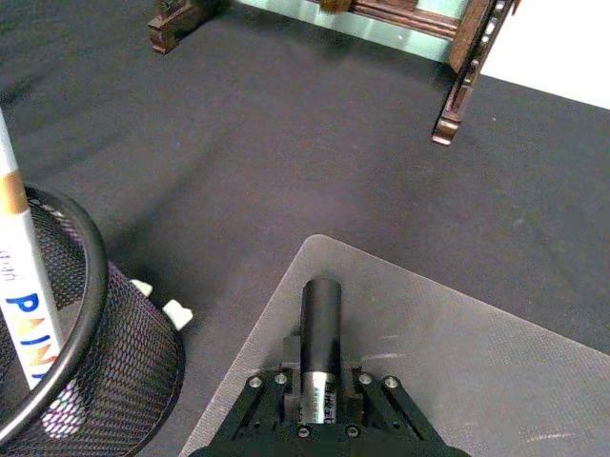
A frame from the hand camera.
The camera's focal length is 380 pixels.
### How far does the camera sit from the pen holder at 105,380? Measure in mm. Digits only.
118

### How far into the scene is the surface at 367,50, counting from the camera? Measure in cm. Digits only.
33.4

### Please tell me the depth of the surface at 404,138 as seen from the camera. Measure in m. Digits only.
0.272

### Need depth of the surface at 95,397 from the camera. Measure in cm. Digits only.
11.6

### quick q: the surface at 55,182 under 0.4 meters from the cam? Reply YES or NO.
YES.

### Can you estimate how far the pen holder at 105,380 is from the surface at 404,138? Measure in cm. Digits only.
23.5

